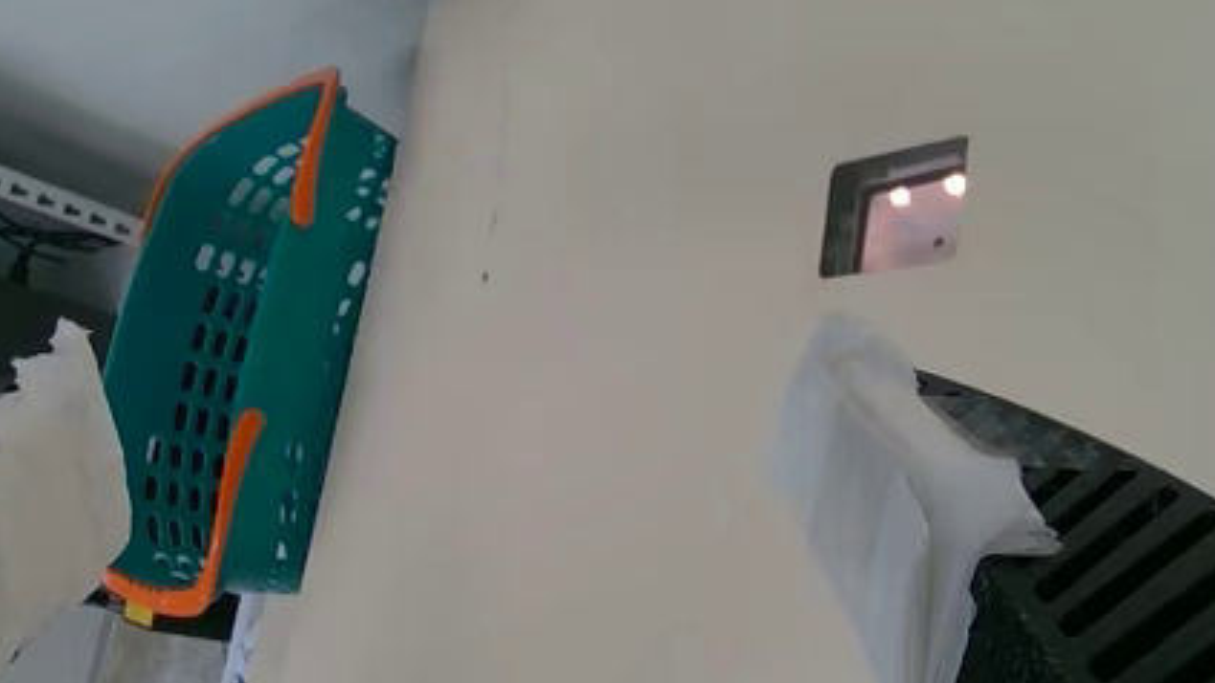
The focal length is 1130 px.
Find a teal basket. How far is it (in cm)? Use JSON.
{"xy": [262, 294], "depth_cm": 71.5}
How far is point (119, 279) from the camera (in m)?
1.458
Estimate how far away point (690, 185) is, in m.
0.538
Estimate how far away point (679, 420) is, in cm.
50.4
